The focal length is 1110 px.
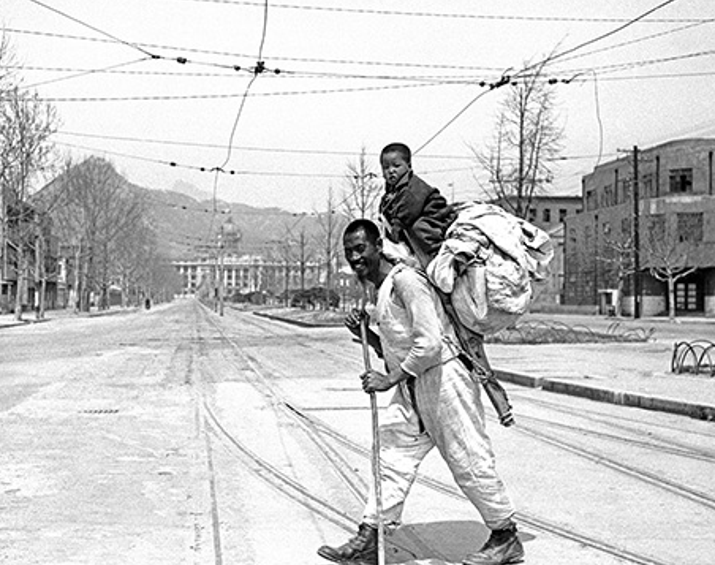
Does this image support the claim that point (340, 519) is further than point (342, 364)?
No

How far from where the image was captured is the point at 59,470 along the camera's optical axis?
29.1 feet

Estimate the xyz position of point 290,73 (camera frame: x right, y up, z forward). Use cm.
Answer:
(-165, 514, 2711)

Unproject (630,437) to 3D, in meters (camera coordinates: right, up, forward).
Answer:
(2.83, -1.61, 11.65)

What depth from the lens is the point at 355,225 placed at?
5767mm

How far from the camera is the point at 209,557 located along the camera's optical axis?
6.00m

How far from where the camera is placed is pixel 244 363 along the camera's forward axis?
76.5 ft

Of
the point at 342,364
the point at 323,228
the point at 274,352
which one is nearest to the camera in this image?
the point at 342,364

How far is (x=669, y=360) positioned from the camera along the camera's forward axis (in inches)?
936

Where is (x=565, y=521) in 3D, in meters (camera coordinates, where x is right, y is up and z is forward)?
(1.32, -1.52, 7.15)

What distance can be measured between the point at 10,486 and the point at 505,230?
4.55 m

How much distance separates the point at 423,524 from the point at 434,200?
225cm

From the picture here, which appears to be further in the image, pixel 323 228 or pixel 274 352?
pixel 323 228

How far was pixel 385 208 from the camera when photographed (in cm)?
603

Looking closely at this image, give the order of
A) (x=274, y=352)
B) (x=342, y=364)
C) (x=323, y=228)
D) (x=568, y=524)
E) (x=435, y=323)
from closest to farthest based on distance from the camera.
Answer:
(x=435, y=323) → (x=568, y=524) → (x=342, y=364) → (x=274, y=352) → (x=323, y=228)

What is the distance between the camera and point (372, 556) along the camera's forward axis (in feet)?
19.0

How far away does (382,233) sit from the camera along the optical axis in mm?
6157

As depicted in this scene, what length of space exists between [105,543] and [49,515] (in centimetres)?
95

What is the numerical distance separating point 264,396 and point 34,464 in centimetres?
658

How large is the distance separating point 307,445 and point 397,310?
5.02 metres

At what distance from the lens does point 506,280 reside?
5489 millimetres

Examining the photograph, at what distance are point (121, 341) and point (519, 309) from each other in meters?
29.7

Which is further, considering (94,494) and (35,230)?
(35,230)
